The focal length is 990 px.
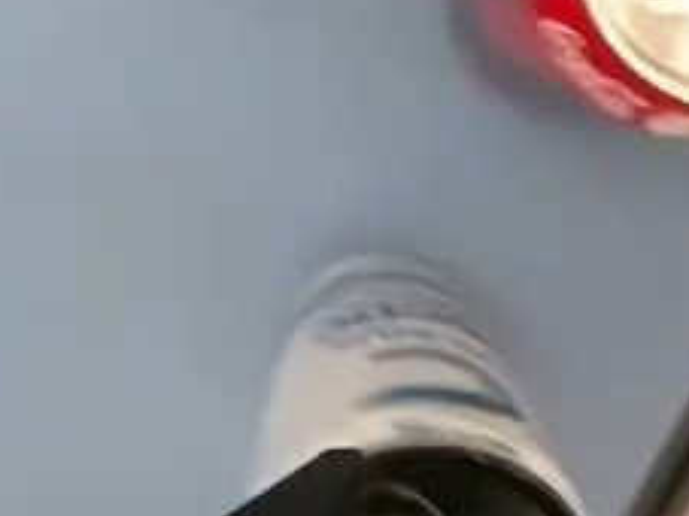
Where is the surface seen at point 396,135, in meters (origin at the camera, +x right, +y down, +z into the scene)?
(0.015, -0.034, 0.280)

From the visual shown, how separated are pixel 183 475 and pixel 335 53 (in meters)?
0.129

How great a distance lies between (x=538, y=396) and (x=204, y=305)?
0.337 ft

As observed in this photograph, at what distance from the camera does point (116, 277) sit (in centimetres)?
28.4

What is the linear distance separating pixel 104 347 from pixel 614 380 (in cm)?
15.1

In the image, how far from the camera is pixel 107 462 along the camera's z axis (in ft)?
0.963

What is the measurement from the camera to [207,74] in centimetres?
27.5

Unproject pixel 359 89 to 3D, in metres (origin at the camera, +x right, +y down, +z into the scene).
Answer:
(0.005, -0.046, 0.277)

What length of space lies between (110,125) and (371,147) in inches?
2.76

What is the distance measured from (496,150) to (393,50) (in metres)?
0.040

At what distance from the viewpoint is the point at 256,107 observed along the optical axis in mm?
277

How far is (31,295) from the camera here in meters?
0.285

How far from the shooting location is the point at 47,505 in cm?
29.5

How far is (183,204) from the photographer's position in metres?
0.281

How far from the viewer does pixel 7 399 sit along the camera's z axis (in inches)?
11.39

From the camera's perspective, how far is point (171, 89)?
0.903ft

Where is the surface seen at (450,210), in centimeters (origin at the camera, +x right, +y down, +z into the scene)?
(3.1, -1.3, 28.4)

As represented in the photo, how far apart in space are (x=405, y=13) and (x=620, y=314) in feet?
0.356
